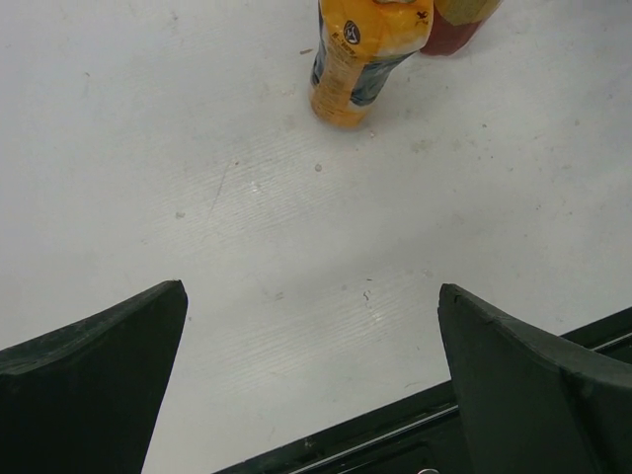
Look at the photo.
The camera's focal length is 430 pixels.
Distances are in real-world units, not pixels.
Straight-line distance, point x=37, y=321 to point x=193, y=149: 21.7 centimetres.
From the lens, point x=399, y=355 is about 41.3 centimetres away.
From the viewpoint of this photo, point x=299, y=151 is 40.6 centimetres away.
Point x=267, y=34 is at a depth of 40.3 centimetres.
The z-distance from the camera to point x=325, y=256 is 40.9 centimetres.
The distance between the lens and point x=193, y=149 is 40.2 centimetres.
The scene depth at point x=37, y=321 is 40.0 centimetres.
